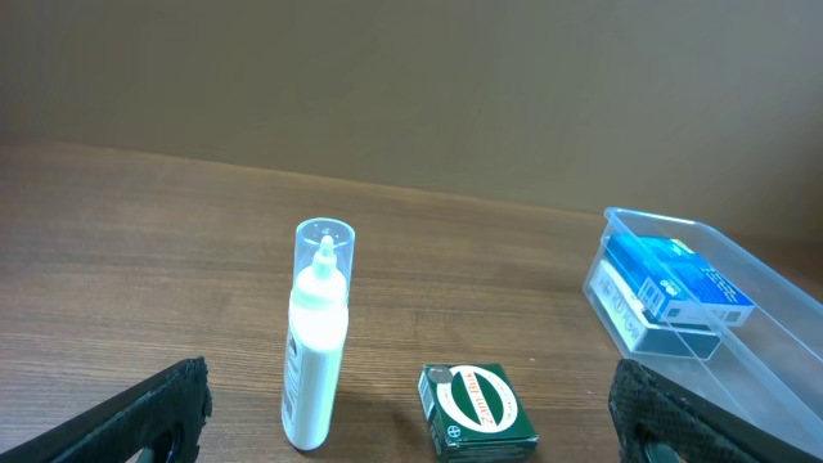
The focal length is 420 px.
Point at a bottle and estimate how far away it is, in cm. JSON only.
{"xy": [324, 246], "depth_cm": 19.4}
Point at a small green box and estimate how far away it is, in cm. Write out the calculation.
Pixel: (481, 430)
Edges: (424, 415), (523, 411)
Apparent span = √((523 - 424)² + (415 - 411)²) = 99 px
Actual span ≈ 6.7 cm
Distance = focal length × actual span / apparent span = 420 × 6.7 / 99 = 28.4 cm
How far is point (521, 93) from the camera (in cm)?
57.4
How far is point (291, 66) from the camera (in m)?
0.527
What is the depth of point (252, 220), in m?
0.469
